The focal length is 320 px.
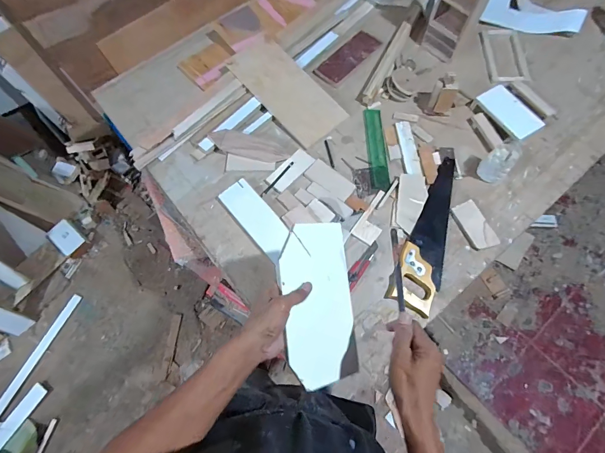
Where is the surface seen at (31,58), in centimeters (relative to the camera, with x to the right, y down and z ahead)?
(-103.9, -64.6, 121.3)

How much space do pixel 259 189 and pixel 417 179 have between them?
0.406 meters

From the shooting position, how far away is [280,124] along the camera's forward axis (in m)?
0.906

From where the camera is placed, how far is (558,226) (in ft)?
4.532

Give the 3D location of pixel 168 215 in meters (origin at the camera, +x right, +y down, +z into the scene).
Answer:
(-0.383, -0.033, 0.906)

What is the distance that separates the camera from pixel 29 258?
5.260 feet

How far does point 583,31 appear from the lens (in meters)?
1.009

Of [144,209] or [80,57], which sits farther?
[144,209]

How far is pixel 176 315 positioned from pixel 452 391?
3.934 ft

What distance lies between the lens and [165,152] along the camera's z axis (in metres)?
0.871

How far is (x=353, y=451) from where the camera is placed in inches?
14.01

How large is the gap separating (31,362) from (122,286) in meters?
0.478

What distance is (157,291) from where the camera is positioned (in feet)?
4.933

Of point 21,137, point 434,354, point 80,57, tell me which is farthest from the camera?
point 21,137

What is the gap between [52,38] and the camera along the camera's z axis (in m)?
1.158

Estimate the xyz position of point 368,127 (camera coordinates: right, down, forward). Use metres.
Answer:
(0.185, -0.277, 0.879)

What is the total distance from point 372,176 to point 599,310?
1.155 metres

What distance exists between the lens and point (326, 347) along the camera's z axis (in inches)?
19.44

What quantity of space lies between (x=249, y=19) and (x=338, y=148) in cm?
56.8

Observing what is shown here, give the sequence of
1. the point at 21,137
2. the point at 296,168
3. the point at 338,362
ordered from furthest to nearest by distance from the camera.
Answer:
the point at 21,137 → the point at 296,168 → the point at 338,362

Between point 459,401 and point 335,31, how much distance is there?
1374 mm

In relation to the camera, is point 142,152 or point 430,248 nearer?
point 430,248

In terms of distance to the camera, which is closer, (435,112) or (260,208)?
(260,208)
